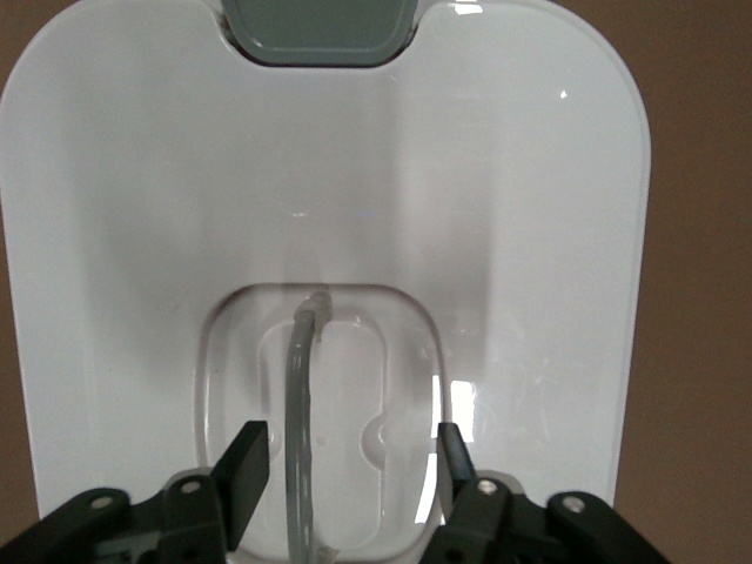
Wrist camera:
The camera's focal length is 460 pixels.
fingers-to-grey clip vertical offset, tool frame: Up 5.7 inches.
